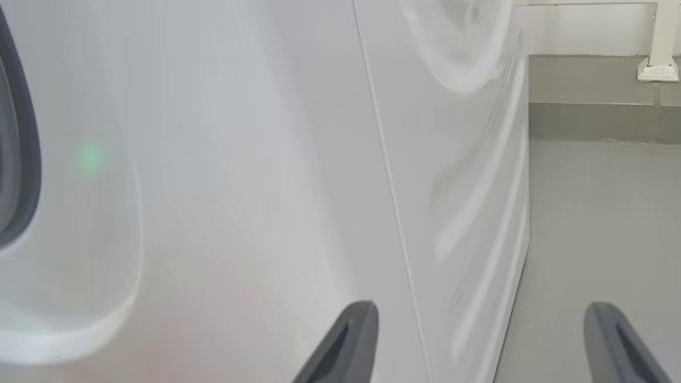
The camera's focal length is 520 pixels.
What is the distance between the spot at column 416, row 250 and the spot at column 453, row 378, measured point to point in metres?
0.136 meters
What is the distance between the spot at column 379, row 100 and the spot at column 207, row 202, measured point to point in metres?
0.077 meters
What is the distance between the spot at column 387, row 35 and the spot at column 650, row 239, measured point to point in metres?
0.566 meters
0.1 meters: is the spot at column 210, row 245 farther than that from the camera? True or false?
True
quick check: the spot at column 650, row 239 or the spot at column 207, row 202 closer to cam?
The spot at column 207, row 202
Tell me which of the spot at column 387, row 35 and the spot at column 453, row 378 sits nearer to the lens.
The spot at column 387, row 35
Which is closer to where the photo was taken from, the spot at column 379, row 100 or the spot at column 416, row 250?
The spot at column 379, row 100
